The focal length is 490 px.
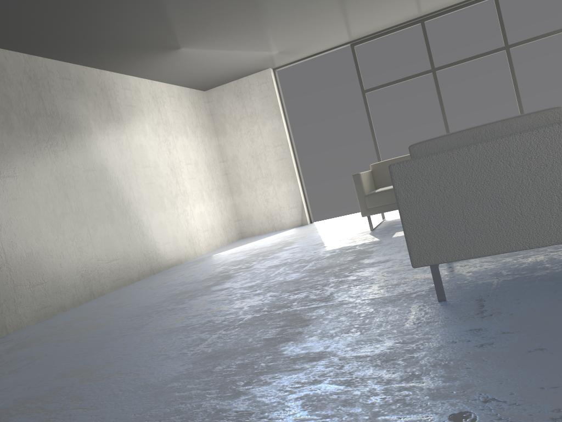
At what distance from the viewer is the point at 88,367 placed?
2315mm

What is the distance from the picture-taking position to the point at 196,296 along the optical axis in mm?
3571

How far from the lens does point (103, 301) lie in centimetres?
456

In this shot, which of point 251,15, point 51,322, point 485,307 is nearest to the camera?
point 485,307

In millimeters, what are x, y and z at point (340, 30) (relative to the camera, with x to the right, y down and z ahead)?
(796, -2410, 6506)

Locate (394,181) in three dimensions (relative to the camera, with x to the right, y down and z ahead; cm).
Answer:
(46, -12, 198)

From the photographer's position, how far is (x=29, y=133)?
4591 mm

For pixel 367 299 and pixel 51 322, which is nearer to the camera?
pixel 367 299

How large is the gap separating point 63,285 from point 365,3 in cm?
449

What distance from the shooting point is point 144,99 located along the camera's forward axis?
640 centimetres

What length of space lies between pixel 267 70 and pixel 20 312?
5008 millimetres

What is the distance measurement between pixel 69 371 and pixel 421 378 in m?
1.75

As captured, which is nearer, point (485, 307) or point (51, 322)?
point (485, 307)

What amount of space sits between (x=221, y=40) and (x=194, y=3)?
4.02ft

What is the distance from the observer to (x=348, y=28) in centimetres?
650

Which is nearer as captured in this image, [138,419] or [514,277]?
[138,419]

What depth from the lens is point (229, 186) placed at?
8038 millimetres

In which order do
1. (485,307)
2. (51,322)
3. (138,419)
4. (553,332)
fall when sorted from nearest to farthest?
1. (553,332)
2. (138,419)
3. (485,307)
4. (51,322)

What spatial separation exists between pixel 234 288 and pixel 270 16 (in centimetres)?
329

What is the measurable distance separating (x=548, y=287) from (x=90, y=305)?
3.86m

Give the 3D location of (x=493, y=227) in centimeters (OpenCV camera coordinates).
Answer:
(81, 6, 187)

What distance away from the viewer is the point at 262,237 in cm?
744

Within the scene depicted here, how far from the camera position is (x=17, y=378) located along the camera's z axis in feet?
8.05
